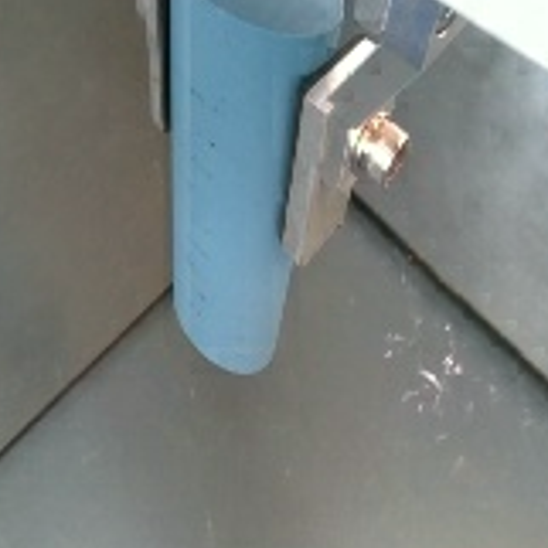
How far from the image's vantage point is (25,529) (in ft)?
0.80

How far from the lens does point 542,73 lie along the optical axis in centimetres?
30.9

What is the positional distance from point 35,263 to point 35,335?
0.03m

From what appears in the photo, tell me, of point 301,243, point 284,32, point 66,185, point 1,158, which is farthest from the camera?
point 66,185

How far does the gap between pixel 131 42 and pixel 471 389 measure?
0.775 feet

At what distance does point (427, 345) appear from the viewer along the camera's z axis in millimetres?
322

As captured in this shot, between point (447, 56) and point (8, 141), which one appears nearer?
point (8, 141)

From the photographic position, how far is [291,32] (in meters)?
0.12

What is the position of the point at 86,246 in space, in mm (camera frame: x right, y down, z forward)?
(-97, -11, 269)

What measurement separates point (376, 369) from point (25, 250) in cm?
19.5

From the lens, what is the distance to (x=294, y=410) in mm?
292

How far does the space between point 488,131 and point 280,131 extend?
222mm

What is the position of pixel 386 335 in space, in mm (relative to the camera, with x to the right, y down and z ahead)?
(64, 27, 321)

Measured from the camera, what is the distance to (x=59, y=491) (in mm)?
253

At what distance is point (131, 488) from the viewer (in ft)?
0.85

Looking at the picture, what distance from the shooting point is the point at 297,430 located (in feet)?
0.94

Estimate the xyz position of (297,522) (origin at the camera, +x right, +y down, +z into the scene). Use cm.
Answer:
(1.1, 9.2, 26.8)

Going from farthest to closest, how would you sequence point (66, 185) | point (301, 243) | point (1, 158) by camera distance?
point (66, 185)
point (1, 158)
point (301, 243)

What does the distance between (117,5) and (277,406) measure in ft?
0.59

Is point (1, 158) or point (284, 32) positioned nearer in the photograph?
point (284, 32)

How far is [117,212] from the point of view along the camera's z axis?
0.912ft

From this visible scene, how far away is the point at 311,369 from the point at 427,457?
0.226ft

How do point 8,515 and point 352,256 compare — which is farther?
point 352,256
